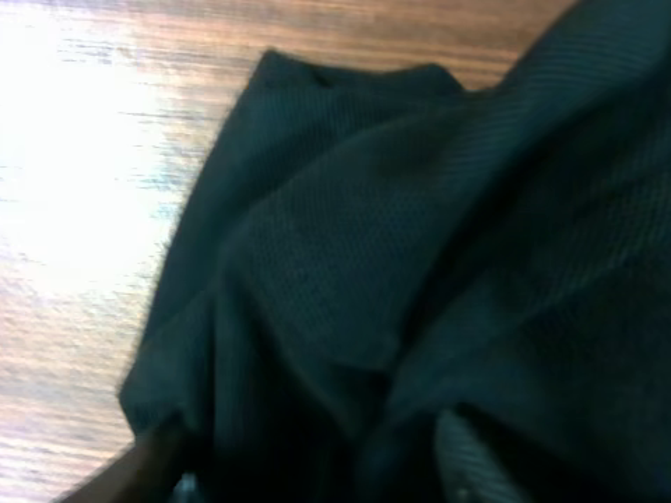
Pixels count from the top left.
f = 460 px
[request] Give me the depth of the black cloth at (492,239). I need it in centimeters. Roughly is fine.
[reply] Roughly 10 centimeters.
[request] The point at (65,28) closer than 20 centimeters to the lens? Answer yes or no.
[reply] Yes.
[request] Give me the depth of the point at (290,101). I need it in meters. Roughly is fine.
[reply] I'd estimate 0.10 meters.
